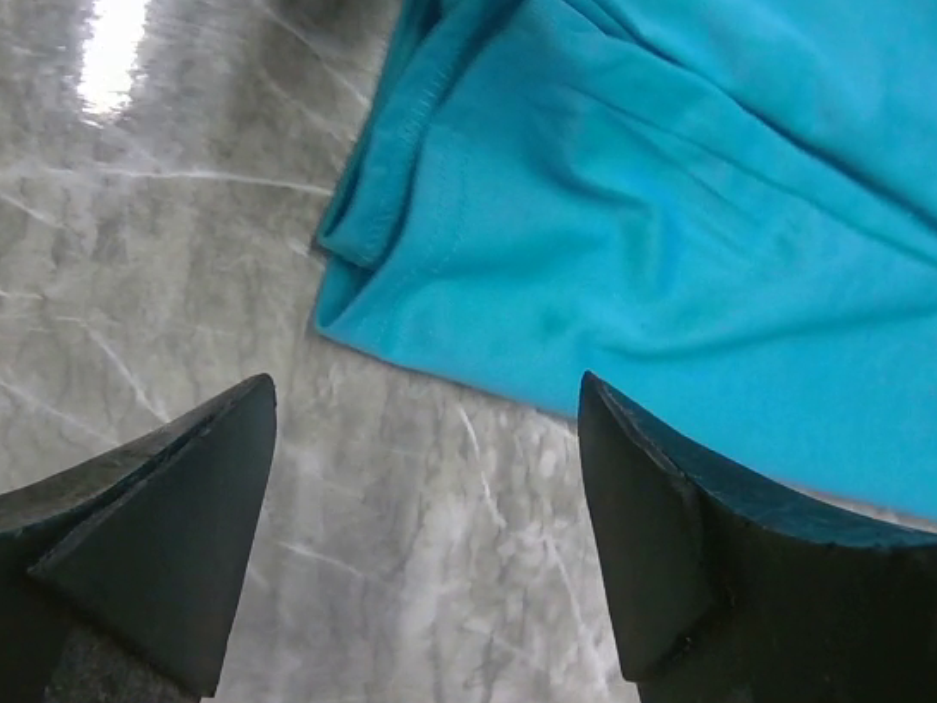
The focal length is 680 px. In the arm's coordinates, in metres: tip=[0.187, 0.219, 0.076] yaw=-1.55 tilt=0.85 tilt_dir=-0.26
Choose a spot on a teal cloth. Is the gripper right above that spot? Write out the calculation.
Teal cloth: pixel (667, 157)
Going straight down, the gripper lands at: (370, 354)
Error right in the picture ~ 0.099 m
Error up in the picture ~ 0.063 m
Picture right, in the arm's axes = (cos(yaw), sin(yaw)) = (cos(-1.55), sin(-1.55)) = (0.021, -1.000)
Picture up, in the arm's axes = (-sin(yaw), cos(yaw)) = (1.000, 0.021)
Move = error right * picture right + error up * picture up = 0.099 * (0.021, -1.000) + 0.063 * (1.000, 0.021) = (0.065, -0.098) m
New position = tip + move = (0.187, 0.219) + (0.065, -0.098) = (0.252, 0.121) m
Distance to move = sqrt(0.065**2 + (-0.098)**2) = 0.118 m
Lined up (within 0.02 m)? 0.118 >= 0.02, so no
